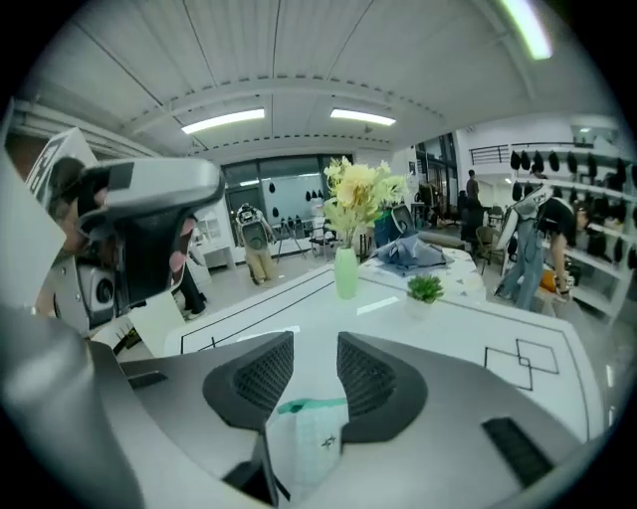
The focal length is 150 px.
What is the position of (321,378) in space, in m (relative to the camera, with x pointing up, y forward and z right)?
(-0.172, 0.181, 0.011)

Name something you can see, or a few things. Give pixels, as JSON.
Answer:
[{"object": "pouch", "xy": [309, 441]}]

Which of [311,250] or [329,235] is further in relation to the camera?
[311,250]

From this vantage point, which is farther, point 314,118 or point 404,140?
point 404,140

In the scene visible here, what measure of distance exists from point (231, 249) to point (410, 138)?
541.7 cm

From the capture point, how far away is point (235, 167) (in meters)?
3.08

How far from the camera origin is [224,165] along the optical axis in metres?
2.98

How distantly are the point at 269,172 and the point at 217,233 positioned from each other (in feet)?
6.29

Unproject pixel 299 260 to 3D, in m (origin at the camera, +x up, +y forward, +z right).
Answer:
(-0.056, 3.206, -0.326)

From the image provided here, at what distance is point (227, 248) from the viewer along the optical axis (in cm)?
321.5

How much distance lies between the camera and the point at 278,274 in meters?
2.69

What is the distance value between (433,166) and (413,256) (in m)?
5.83

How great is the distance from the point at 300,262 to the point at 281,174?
2.29 meters

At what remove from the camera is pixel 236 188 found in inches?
126.81

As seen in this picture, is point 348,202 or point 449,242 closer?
point 348,202

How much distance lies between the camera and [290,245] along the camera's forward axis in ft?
11.95

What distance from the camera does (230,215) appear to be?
328.2cm

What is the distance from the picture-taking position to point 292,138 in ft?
9.65
